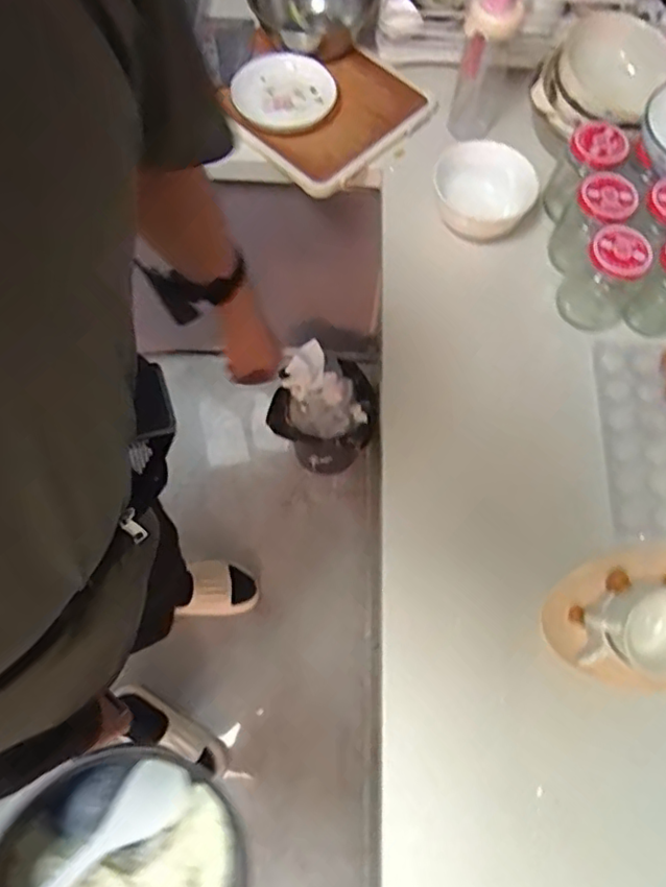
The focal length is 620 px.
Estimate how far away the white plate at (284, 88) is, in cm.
105.2
